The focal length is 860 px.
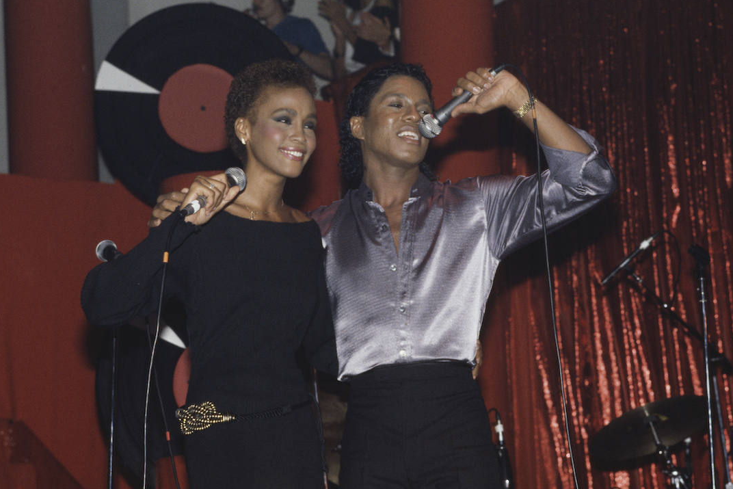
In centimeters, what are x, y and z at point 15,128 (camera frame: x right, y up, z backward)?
(-252, 83, -615)

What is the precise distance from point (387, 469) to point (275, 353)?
1.43ft

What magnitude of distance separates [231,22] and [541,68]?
1.83 metres

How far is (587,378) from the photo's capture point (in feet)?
15.6

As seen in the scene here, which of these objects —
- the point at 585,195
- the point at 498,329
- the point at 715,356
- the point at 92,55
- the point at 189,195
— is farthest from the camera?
the point at 92,55

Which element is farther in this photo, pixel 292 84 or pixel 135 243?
pixel 135 243

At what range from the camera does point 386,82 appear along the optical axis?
2.98m

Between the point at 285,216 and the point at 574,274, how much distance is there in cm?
269

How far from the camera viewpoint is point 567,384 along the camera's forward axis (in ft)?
15.8

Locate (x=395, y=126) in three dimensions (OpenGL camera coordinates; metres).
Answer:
(0.10, 0.39, -2.85)

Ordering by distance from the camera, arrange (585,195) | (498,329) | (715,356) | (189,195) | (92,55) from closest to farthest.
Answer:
(189,195) < (585,195) < (715,356) < (498,329) < (92,55)

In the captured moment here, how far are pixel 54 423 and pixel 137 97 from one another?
1823 mm

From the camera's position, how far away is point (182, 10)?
15.7ft

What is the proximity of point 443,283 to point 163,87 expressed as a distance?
2.72 meters

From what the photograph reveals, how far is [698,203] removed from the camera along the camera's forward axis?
172 inches

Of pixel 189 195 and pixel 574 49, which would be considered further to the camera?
pixel 574 49

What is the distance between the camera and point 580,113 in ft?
16.1

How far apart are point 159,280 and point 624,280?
3037mm

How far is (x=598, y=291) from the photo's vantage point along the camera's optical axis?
4749 millimetres

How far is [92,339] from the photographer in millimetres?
4756

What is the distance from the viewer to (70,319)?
473 centimetres

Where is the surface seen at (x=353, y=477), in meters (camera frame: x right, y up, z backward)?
(-0.03, -0.63, -2.34)
